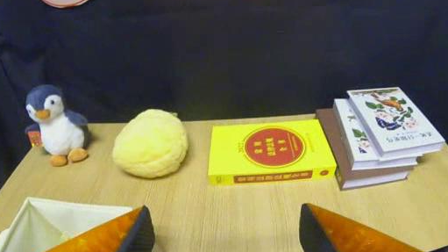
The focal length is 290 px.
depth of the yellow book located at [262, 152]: 62.3 cm
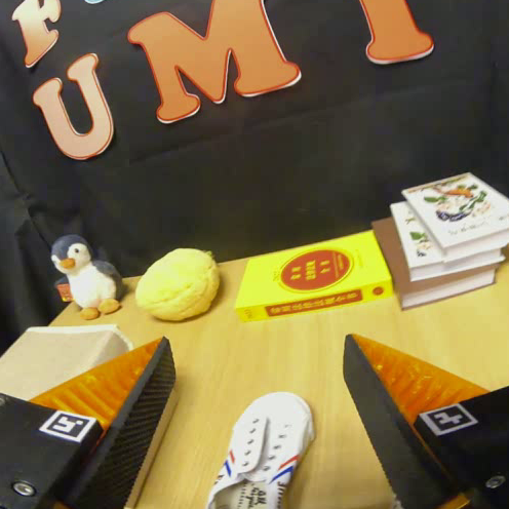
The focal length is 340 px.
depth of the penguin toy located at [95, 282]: 72.5 cm
